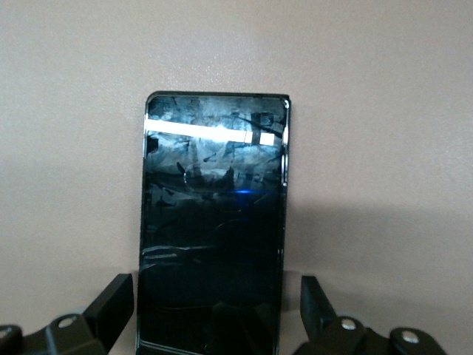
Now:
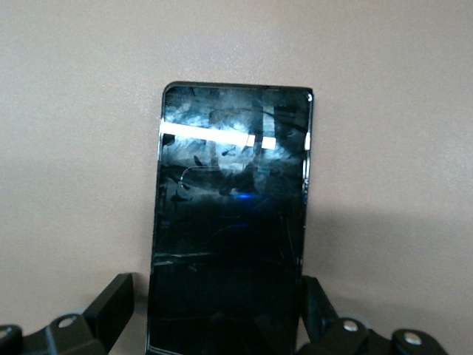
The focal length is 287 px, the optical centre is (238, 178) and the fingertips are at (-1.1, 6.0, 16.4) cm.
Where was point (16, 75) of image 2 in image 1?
[5, 87]
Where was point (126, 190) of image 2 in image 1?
[115, 196]
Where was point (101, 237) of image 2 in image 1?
[92, 241]
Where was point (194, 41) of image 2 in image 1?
[176, 51]
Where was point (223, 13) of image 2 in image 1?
[203, 23]
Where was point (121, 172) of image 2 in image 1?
[109, 179]
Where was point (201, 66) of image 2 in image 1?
[183, 75]
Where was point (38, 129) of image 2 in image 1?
[28, 139]
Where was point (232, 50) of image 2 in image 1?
[212, 59]
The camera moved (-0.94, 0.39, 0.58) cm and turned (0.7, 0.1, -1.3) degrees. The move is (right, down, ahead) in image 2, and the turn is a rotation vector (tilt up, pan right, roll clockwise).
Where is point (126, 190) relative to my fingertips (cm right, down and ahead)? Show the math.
In image 1: (115, 196)
Lens distortion: small, but the parallax is too slight for a reliable depth
Depth ≈ 14.8 cm
Right of the camera = (x - centre x) × depth / focal length = (126 - 238) × 14.8 / 287 = -5.8 cm
Down from the camera = (y - centre y) × depth / focal length = (190 - 178) × 14.8 / 287 = 0.6 cm
Offset = (right, down, depth) - fingertips = (-5.8, 0.6, 14.8) - (-1.1, 6.0, 16.4) = (-4.7, -5.4, -1.6) cm
Would the fingertips close on that exact spot? no
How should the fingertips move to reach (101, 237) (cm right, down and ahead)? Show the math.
In image 1: (92, 241)
Lens distortion: small, but the parallax is too slight for a reliable depth
Depth ≈ 14.9 cm
Right of the camera = (x - centre x) × depth / focal length = (101 - 238) × 14.9 / 287 = -7.1 cm
Down from the camera = (y - centre y) × depth / focal length = (237 - 178) × 14.9 / 287 = 3.1 cm
Offset = (right, down, depth) - fingertips = (-7.1, 3.1, 14.9) - (-1.1, 6.0, 16.4) = (-6.0, -2.9, -1.5) cm
Would the fingertips close on that exact spot? no
